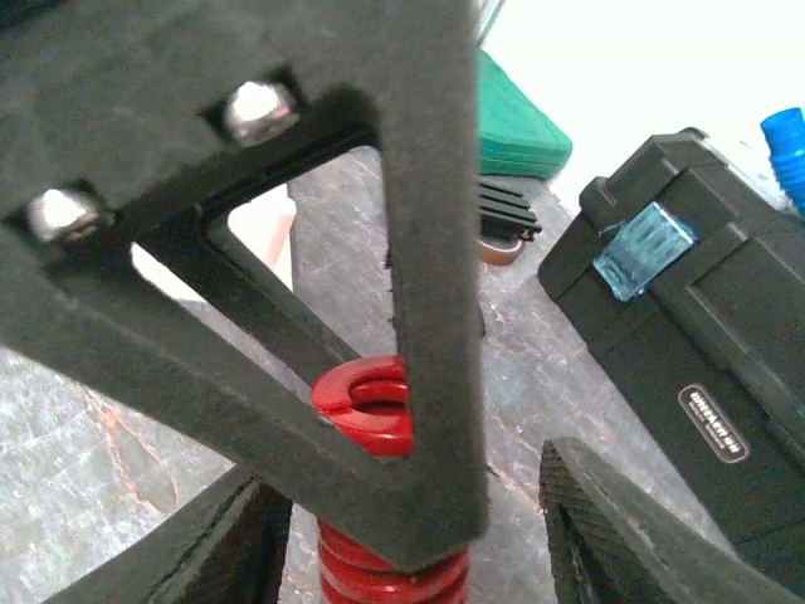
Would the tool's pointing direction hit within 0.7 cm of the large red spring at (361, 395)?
no
